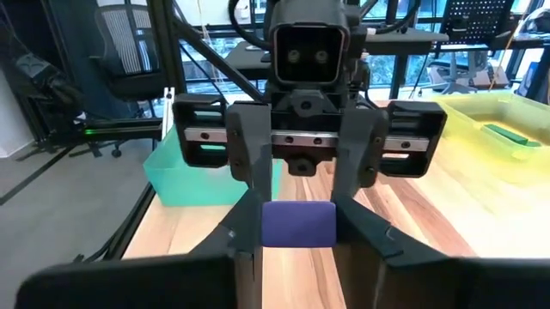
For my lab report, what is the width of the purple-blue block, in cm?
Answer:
The purple-blue block is approximately 1.4 centimeters in width.
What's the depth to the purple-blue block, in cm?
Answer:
Looking through the camera, the purple-blue block is about 8.8 centimeters away.
